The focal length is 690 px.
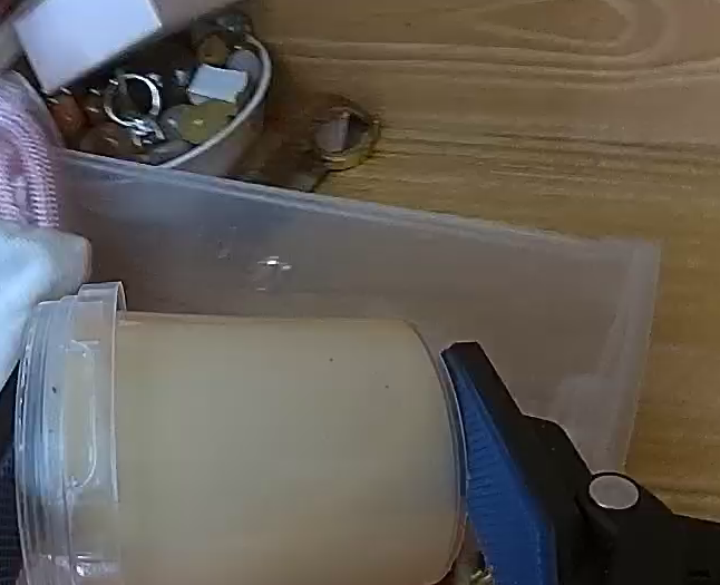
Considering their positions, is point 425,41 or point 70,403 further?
point 425,41

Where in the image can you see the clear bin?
(486, 269)

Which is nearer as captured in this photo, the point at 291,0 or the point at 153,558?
the point at 153,558

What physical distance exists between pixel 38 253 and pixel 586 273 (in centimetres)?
13.0

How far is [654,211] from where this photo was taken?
264mm

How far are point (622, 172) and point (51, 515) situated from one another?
26.3 cm

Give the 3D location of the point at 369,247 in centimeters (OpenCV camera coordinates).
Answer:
(0.3, -1.2, 18.7)

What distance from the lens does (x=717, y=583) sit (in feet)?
0.23

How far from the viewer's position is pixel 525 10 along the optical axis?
0.25 m

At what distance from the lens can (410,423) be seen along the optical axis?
105 mm

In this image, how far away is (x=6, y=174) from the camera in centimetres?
19.7

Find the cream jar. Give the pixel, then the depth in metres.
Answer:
(263,459), 0.094 metres

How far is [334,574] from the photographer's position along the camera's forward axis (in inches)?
3.93

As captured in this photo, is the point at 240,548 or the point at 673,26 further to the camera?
the point at 673,26

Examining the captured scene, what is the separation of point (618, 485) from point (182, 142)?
20.3 cm

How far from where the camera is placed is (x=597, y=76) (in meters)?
0.27

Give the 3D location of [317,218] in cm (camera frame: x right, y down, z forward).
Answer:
(-1.2, -2.0, 18.5)

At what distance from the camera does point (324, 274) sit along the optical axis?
0.670 ft

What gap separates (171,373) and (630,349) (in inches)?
3.84
